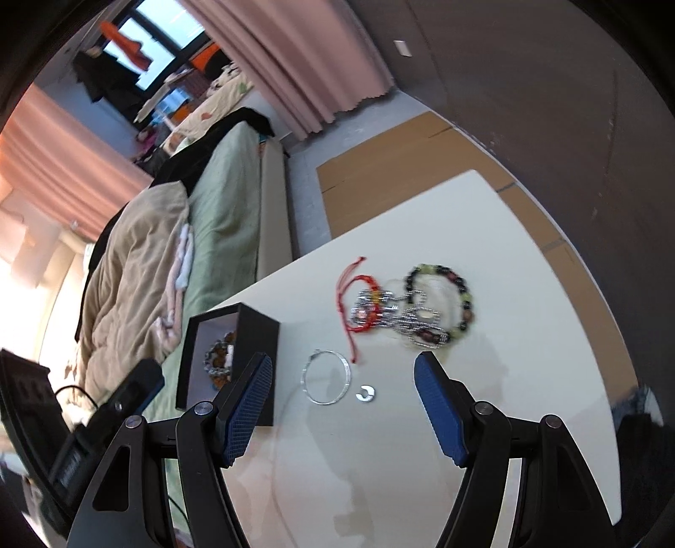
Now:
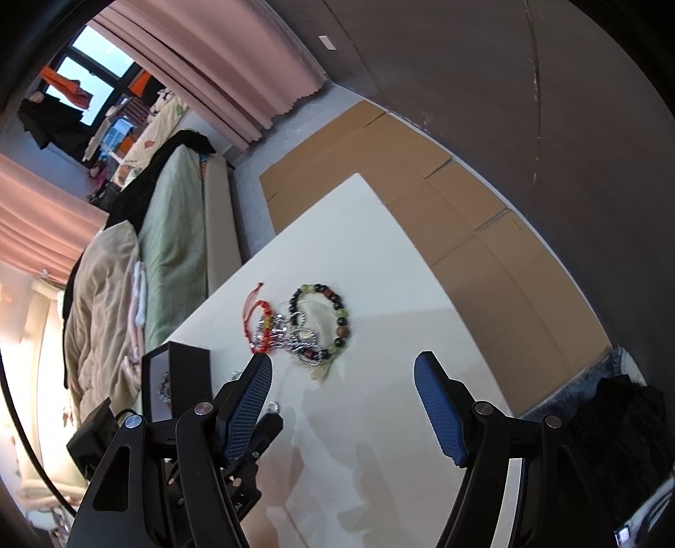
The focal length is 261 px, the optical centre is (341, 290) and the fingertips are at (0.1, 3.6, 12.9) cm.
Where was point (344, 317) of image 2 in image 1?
[470, 302]
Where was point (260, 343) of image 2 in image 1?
[362, 320]
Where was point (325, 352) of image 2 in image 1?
[448, 335]
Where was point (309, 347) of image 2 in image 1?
[429, 327]
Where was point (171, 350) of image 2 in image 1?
[241, 313]
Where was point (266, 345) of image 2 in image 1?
[370, 321]
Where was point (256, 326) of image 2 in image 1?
[354, 302]
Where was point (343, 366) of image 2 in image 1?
[463, 353]
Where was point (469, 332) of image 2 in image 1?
[587, 338]
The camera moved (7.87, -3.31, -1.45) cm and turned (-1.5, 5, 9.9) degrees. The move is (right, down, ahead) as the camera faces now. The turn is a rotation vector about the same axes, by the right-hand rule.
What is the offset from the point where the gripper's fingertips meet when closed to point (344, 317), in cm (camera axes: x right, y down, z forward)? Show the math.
In image 1: (470, 302)
Lens distortion: too large to triangulate
Depth ≈ 20.4 cm
Right of the camera = (x − centre x) × depth / focal length = (344 − 341) × 20.4 / 261 = 0.2 cm
Down from the camera = (y − centre y) × depth / focal length = (317 − 290) × 20.4 / 261 = 2.1 cm
From the fingertips = (right, down, depth) − fingertips = (0.2, 2.1, 20.4) − (0.1, 3.6, 12.9) = (0.1, -1.5, 7.5) cm
Between the fingers? no
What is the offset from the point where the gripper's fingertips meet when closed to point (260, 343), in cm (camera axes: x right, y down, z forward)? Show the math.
In image 1: (362, 320)
Lens distortion: small
With the camera's turn undone = (362, 320) rotated by (1.5, -5, -9.9) degrees = (343, 311)
Parallax in x = 343 − 260 = 83 px
Pixels from centre = 343 − 341 = 2 px
Depth = (focal length × move right − pixels from centre × move ahead) / parallax = (261 × 7.87 − 2 × (-1.45)) / 83 = (2054.07 − (-2.9)) / 83 = 2056.97 / 83 = 24.8 cm
Right of the camera ≈ -8.0 cm
Down from the camera ≈ 5.3 cm
From the fingertips = (right, down, depth) − fingertips = (-8.0, 5.3, 24.8) − (0.1, 3.6, 12.9) = (-8.1, 1.7, 11.9) cm
Between the fingers? no
